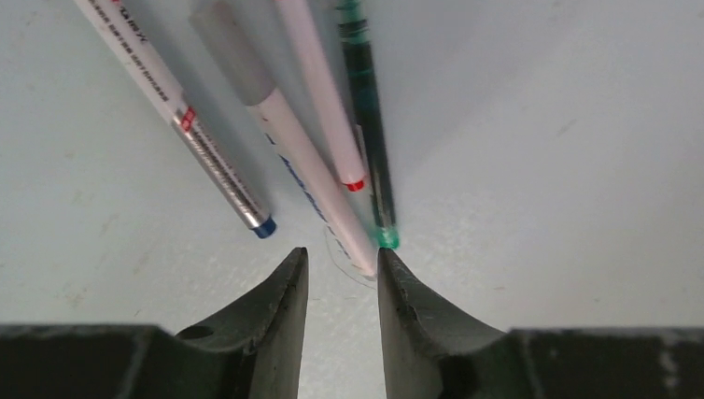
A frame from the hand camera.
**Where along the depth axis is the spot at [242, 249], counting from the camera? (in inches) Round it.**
The depth is 7 in.

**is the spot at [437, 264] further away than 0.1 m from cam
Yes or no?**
yes

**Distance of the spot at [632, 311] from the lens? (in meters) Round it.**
Roughly 0.26 m from the viewpoint.

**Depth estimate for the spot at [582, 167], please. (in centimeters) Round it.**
Looks like 19 cm.

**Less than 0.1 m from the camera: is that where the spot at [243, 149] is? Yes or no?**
no

